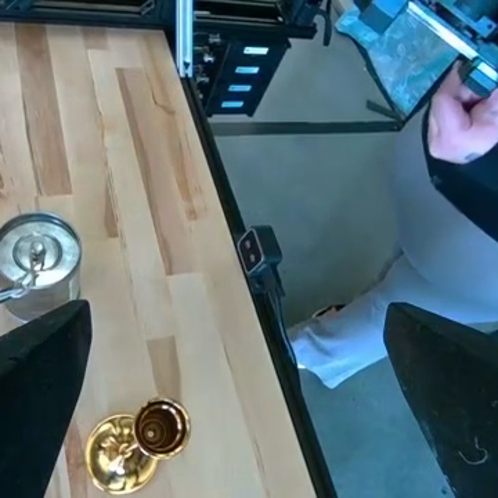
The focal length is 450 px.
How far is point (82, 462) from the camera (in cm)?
40.5
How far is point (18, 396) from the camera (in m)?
0.073
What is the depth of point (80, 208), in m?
0.530
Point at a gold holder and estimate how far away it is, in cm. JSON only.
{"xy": [130, 462], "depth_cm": 41.0}
